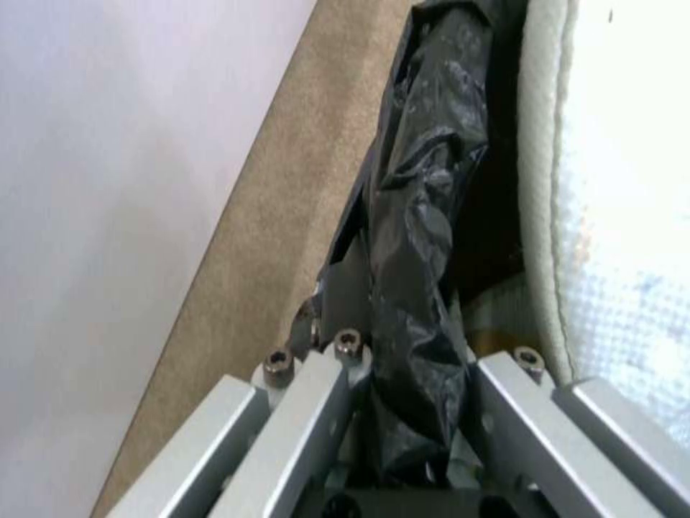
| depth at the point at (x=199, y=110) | 15.9 in. |
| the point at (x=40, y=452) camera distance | 11.8 in. |
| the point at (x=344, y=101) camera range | 27.2 in. |
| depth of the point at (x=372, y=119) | 26.8 in. |
